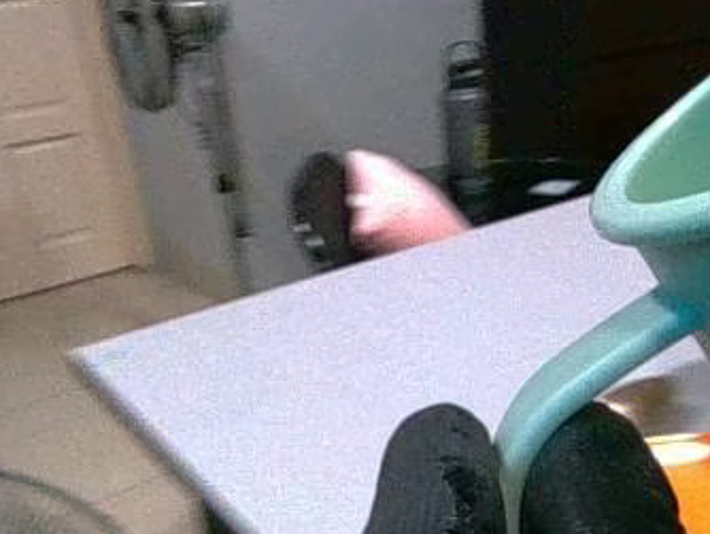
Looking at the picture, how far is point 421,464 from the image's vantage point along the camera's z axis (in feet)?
0.256

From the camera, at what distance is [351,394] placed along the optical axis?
1.719 feet

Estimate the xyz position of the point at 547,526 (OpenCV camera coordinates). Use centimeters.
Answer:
(1.7, 2.3, 7.3)

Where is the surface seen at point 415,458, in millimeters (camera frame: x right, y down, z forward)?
(6, 18, 79)

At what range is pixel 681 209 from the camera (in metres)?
0.075

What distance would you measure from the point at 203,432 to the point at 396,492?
44.9cm

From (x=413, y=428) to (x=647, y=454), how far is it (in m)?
0.024

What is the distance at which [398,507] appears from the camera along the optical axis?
0.073 metres

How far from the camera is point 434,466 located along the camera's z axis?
0.253 ft

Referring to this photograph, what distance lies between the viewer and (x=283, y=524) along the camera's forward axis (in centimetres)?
40.3

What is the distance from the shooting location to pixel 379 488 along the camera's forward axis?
79 mm

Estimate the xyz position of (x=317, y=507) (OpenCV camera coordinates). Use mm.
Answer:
(-18, 116, 413)

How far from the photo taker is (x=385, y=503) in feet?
0.247

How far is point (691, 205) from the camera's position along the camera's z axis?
2.91 inches
